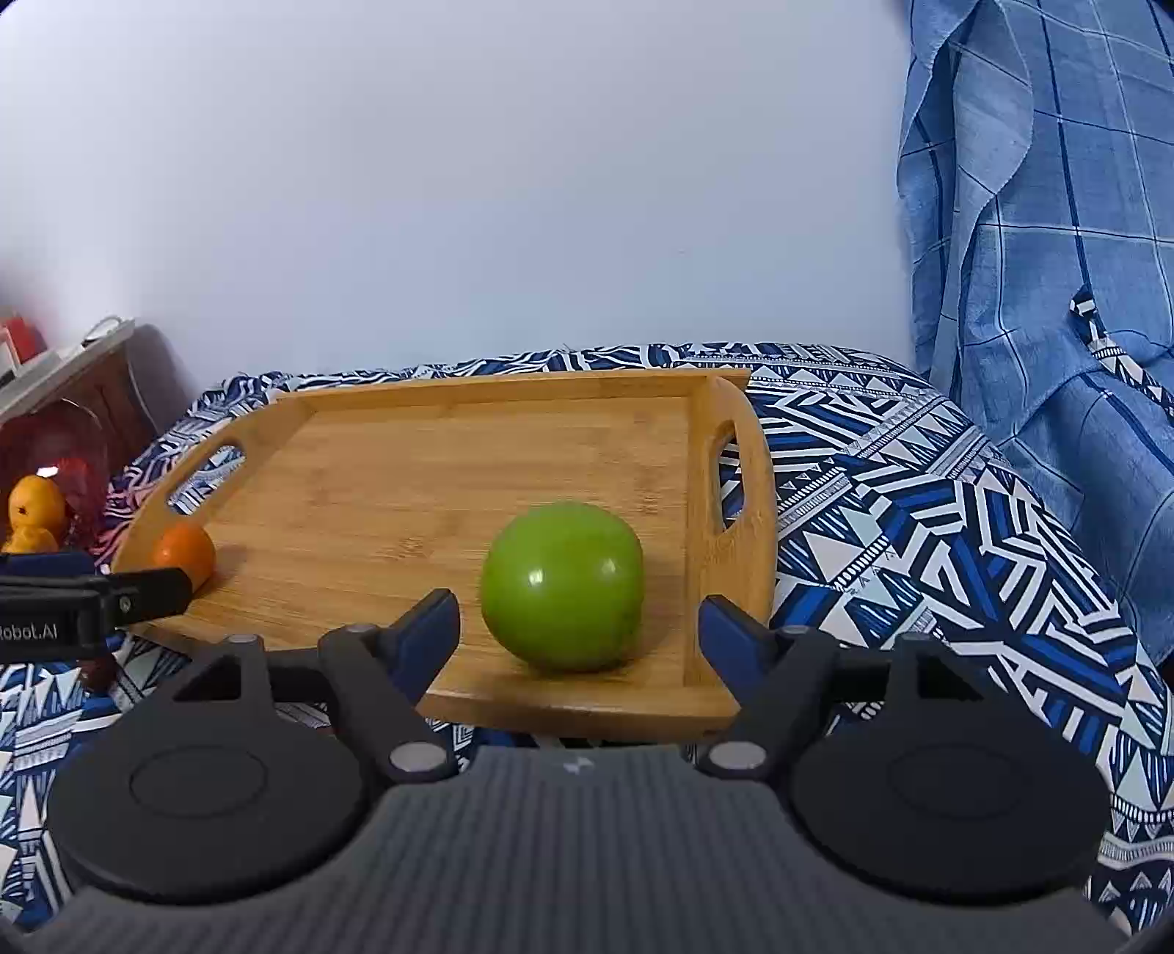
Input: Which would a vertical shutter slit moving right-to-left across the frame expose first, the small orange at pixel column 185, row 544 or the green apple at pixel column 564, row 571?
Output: the green apple
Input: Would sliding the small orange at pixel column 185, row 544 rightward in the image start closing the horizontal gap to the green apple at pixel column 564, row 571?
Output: yes
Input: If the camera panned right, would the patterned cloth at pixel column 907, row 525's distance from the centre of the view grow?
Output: no
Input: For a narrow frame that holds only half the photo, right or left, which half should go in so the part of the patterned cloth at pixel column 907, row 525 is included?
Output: right
